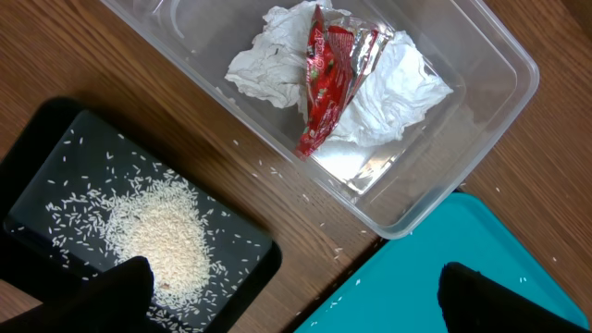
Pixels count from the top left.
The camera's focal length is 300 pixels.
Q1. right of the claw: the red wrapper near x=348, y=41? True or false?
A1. true

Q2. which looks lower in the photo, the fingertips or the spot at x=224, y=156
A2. the fingertips

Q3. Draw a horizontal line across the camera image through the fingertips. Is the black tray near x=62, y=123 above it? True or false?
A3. true

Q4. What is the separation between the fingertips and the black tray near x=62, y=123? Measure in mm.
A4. approximately 326 mm

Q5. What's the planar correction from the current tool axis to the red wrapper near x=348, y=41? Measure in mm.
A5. right 41 mm; up 57 mm

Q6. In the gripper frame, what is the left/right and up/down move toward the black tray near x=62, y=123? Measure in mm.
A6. left 239 mm; down 21 mm

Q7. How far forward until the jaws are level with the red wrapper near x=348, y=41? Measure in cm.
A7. approximately 19.1 cm

